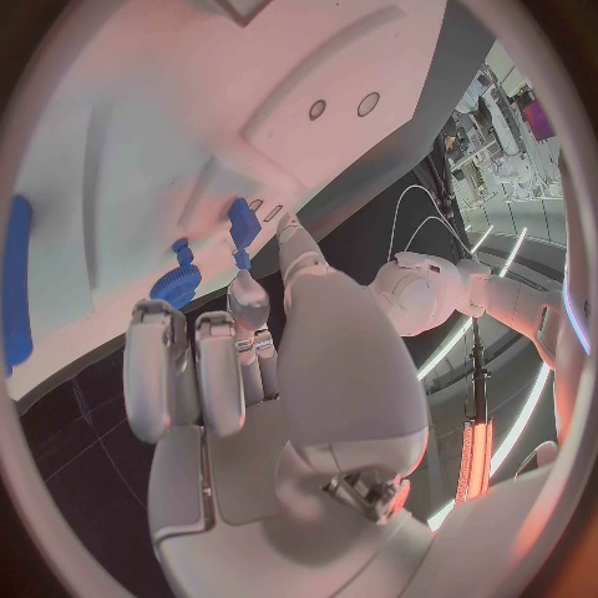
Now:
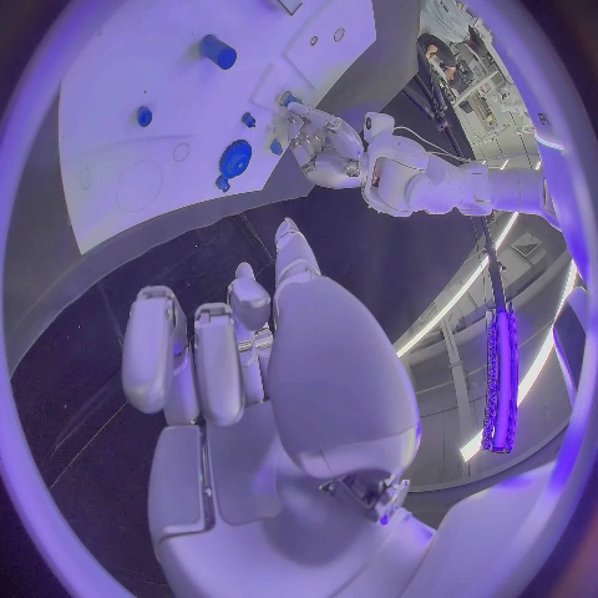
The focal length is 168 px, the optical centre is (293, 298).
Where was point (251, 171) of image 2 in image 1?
[207, 281]
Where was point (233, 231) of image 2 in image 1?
hidden
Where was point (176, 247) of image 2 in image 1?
hidden
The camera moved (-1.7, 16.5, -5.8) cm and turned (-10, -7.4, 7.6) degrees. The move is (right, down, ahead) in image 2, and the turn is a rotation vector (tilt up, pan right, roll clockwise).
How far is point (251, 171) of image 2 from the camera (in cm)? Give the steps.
Match in image 1: (207, 281)
Lens distortion: too large to triangulate
Depth by eye: about 30.7 cm
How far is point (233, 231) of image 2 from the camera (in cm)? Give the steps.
Match in image 1: hidden, so can't triangulate
Depth by eye: about 92.8 cm
